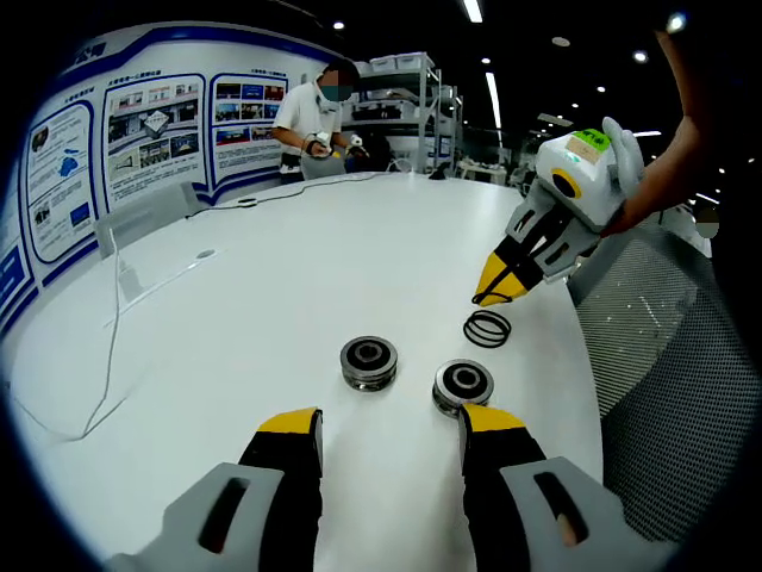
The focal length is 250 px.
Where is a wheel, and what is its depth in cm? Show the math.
Position in the image: (368, 361)
Edge pixels: (341, 364), (397, 364)
Apparent span = 397 − 341 = 56 px
Physical span ≈ 3.9 cm
Depth = focal length × physical span ÷ apparent span = 250 × 3.9 ÷ 56 = 17.4 cm
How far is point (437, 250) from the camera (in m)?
0.40
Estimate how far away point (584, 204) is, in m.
0.13
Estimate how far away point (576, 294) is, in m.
0.30
